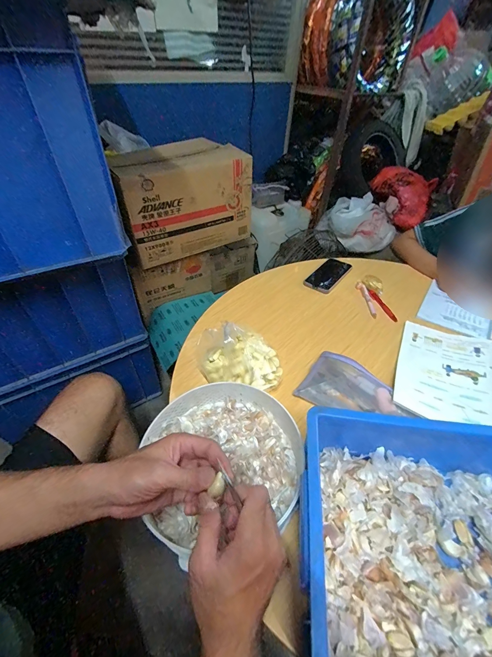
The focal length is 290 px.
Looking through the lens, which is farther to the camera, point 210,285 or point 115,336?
point 210,285

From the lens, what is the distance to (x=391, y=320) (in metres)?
0.712

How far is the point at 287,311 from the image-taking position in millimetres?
750

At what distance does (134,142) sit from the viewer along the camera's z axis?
0.955m

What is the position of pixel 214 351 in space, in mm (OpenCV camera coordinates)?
(-65, 47, 592)

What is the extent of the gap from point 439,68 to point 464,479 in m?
2.343

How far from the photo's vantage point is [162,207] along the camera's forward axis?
0.782 metres

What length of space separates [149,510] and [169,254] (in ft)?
2.334

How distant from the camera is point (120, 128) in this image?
0.952 metres

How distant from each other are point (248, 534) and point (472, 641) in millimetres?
288

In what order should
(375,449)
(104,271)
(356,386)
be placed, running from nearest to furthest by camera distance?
(375,449) < (356,386) < (104,271)

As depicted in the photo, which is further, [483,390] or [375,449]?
[483,390]

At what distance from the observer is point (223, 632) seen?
241mm

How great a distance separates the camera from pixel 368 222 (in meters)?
1.304

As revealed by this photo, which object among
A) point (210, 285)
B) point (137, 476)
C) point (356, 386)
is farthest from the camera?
point (210, 285)

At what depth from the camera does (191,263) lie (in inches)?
37.70

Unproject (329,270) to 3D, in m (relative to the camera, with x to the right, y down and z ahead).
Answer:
(0.252, -0.176, 0.876)

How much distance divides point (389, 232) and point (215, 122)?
0.906 metres

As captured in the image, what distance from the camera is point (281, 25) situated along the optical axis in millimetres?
1110

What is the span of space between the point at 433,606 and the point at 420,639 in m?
0.036

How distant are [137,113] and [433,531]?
1.317 meters

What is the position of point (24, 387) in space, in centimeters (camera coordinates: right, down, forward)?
(-60.1, 16.0, 78.0)

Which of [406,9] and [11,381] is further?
[406,9]
